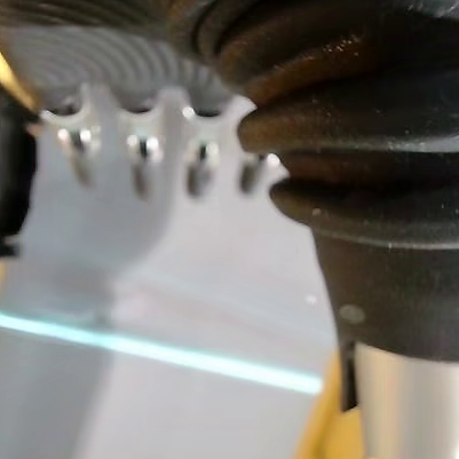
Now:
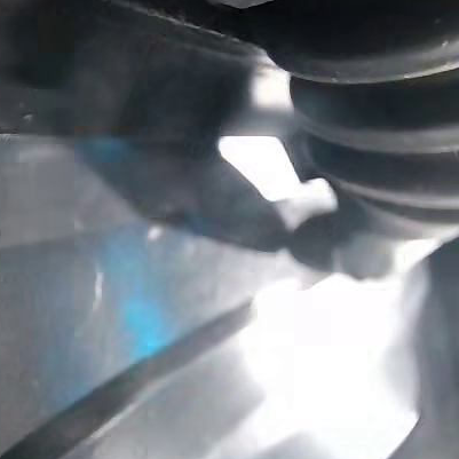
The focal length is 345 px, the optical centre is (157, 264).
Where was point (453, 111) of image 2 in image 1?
moved
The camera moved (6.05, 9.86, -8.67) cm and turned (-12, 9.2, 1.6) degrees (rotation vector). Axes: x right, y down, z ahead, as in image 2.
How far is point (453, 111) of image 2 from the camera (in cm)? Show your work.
Match in image 1: it moved, so can't triangulate
Estimated depth ≈ 8.3 cm
